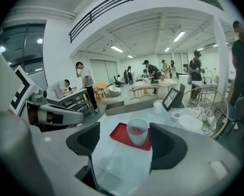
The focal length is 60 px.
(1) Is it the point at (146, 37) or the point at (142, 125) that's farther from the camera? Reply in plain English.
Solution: It would be the point at (146, 37).
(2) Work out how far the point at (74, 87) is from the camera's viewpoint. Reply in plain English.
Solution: I'd estimate 2.33 meters.
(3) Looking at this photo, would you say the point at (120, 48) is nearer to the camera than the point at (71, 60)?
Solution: Nope.
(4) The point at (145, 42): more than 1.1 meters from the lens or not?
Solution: Yep.
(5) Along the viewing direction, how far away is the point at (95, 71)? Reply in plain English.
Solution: The depth is 3.82 meters.
